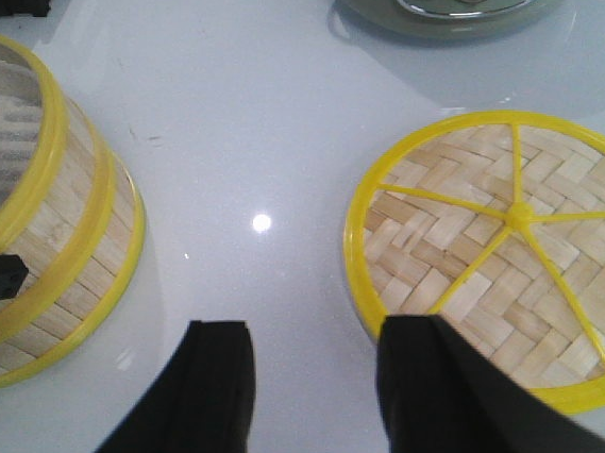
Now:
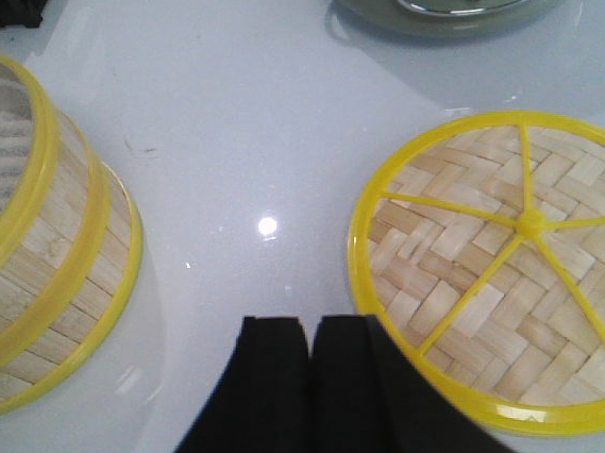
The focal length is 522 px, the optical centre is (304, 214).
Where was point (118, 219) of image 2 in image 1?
[123, 203]
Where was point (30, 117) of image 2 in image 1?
[39, 103]
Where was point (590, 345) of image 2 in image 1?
[572, 331]
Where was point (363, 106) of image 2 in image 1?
[362, 103]
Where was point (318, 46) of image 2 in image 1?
[320, 43]
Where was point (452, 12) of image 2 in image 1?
[451, 14]
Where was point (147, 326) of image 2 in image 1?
[147, 307]
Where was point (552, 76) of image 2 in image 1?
[544, 79]
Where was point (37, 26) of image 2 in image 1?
[45, 15]
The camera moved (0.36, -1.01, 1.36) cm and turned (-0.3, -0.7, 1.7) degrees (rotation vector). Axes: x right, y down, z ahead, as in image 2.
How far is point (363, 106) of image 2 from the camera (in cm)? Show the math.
Same point in image 1: (362, 103)
Lens distortion: small
With the camera's turn undone = (362, 103) rotated by (0.3, 0.7, -1.7) degrees = (365, 98)
Shift in y = 98 - 106 = -8 px, too small to triangulate
Depth ≈ 43.8 cm
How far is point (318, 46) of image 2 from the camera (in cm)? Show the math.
Same point in image 1: (320, 43)
Lens distortion: small
With the camera's turn undone = (320, 43) rotated by (0.3, 0.7, -1.7) degrees = (321, 39)
Shift in y = 39 - 46 = -7 px, too small to triangulate
Depth ≈ 48.0 cm
